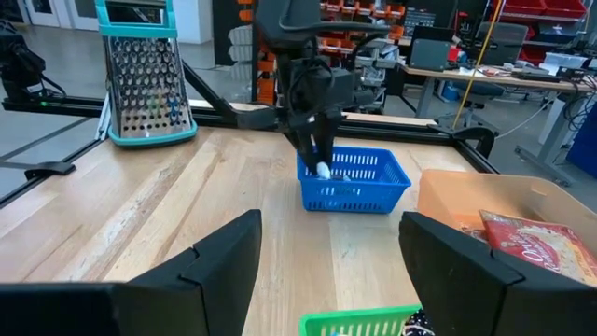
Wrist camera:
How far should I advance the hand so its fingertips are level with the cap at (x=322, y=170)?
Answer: 11.1 inches
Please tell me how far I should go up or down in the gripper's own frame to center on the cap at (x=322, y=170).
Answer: down by 3.4 inches
